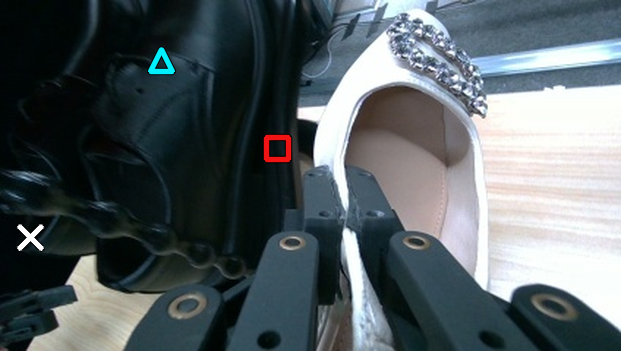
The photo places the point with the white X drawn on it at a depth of 27.5 centimeters.
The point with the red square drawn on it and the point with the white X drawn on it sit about 23.5 centimeters from each other.
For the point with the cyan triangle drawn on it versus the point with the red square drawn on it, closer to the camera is the point with the cyan triangle drawn on it.
